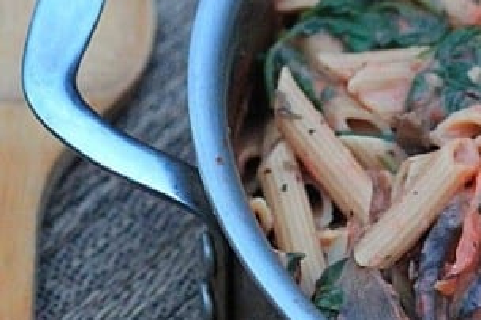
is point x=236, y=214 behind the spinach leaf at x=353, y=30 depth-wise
No

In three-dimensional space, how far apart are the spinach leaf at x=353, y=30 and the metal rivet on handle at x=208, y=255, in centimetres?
8.7 centimetres

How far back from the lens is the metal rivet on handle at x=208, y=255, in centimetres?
51.9 centimetres

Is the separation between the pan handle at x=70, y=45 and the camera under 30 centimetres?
No

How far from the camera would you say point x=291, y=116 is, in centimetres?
54.4 centimetres

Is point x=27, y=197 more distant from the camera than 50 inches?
No

